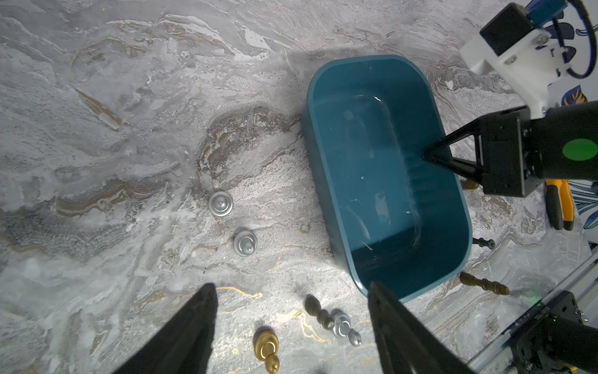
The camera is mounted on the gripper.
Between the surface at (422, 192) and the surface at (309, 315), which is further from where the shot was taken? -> surface at (422, 192)
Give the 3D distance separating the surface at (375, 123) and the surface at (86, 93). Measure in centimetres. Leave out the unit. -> 33.3
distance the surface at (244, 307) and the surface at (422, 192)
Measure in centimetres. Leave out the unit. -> 26.1
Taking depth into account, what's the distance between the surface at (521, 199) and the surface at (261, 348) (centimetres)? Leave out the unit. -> 51.7
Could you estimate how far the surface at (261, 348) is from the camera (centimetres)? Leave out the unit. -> 20.8
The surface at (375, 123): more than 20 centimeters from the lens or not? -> Yes.
